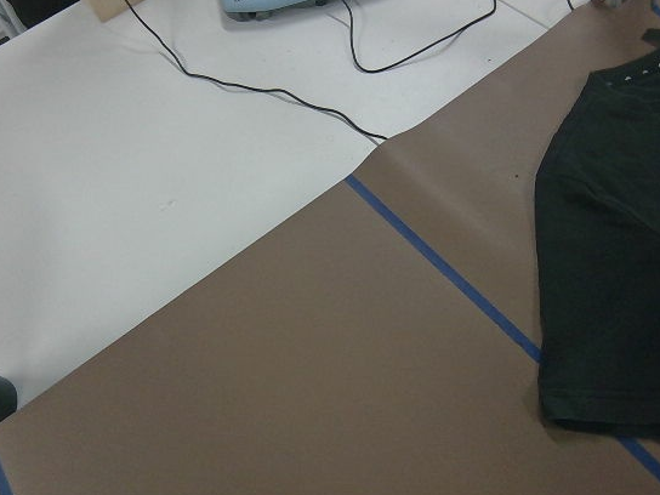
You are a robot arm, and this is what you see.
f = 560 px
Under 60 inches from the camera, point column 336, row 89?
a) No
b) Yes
b)
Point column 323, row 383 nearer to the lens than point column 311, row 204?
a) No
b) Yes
b)
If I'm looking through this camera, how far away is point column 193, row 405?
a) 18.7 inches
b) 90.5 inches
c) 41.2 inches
a)
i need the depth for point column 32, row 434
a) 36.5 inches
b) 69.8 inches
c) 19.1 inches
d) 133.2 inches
c)
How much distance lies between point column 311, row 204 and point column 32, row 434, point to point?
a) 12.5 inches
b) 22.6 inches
a)
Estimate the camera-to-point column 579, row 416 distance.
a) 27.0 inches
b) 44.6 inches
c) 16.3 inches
c)
